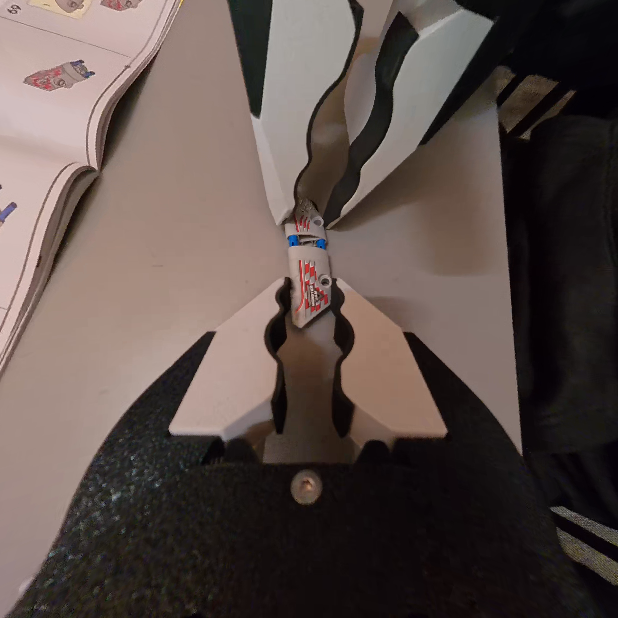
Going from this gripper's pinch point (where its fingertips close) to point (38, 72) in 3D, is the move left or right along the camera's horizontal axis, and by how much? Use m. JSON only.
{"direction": "left", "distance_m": 0.156}

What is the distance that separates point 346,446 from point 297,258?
109mm

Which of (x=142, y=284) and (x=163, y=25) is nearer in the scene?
(x=142, y=284)

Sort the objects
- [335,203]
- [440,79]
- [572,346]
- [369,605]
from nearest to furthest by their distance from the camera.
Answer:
[369,605] < [440,79] < [335,203] < [572,346]

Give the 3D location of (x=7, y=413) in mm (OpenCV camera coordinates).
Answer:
(-154, 53, 132)

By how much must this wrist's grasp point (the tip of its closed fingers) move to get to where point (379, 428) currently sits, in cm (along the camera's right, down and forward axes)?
(1.7, 4.4, -8.8)

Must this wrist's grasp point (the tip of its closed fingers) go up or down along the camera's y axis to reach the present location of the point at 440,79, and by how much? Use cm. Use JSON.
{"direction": "up", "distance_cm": 6.8}

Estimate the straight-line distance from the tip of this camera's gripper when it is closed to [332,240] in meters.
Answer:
0.035

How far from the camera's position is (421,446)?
0.200 ft

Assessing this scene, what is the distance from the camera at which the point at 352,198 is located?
0.133 metres

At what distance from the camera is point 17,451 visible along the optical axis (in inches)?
5.11

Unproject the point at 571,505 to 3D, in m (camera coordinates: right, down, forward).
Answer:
(0.232, 0.173, 0.229)

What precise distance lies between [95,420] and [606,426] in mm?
299

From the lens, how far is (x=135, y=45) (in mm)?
172

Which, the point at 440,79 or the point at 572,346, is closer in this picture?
the point at 440,79

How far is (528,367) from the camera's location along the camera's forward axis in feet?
0.587

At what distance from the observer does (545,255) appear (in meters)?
0.178

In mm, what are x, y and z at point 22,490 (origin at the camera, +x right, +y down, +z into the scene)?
(-141, 89, 127)

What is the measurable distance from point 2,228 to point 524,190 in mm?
336

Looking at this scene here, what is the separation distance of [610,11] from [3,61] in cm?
35.2

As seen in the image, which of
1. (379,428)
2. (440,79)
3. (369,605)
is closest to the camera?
(369,605)

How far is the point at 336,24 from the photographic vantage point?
0.074 m

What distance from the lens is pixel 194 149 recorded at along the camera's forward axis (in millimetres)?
167

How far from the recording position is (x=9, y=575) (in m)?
0.122

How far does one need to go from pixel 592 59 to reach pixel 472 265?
0.168 meters

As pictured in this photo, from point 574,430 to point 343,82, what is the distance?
28.3cm
